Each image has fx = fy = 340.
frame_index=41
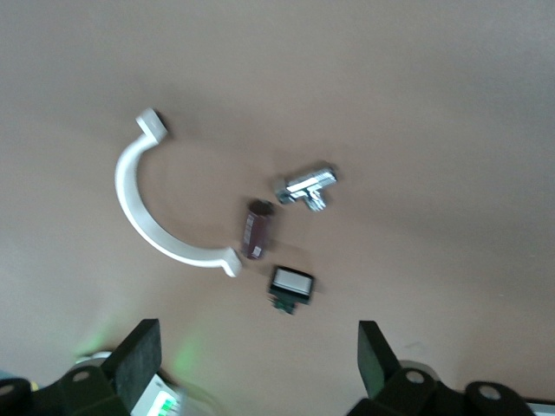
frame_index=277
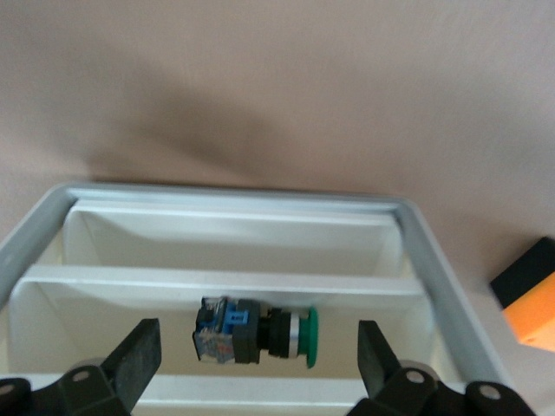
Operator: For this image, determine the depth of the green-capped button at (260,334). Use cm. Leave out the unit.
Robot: 21.1
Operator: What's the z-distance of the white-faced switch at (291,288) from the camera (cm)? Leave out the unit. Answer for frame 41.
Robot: 38.1
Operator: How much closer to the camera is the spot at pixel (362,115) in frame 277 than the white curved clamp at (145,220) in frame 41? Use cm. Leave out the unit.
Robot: 16.1
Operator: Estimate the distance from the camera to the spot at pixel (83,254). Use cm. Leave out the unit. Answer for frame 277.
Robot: 25.9
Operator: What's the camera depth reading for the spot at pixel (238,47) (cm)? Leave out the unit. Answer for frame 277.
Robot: 20.6
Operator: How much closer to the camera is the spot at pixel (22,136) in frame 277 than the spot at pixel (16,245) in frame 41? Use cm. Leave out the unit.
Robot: 23.8
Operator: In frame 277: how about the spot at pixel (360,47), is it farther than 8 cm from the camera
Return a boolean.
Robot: true
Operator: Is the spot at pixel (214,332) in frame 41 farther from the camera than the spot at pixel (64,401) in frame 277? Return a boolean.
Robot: true
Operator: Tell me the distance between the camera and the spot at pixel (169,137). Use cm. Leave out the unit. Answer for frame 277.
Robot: 24.6
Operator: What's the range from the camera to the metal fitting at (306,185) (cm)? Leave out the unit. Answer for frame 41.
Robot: 31.8
